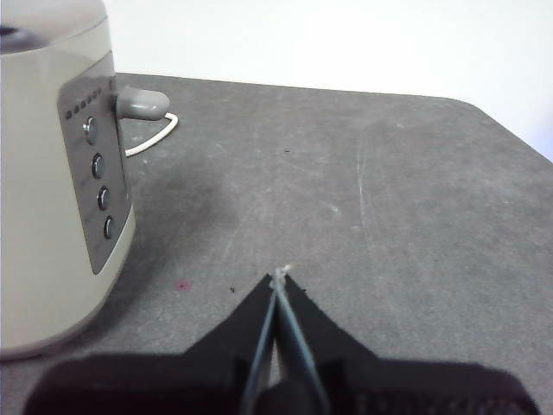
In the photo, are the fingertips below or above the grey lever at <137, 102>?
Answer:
below
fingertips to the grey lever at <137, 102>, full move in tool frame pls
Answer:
8.9 centimeters to the left, 4.5 centimeters up, 13.2 centimeters forward
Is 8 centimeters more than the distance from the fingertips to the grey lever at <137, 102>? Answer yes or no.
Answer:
no
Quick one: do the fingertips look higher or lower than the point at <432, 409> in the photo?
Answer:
higher
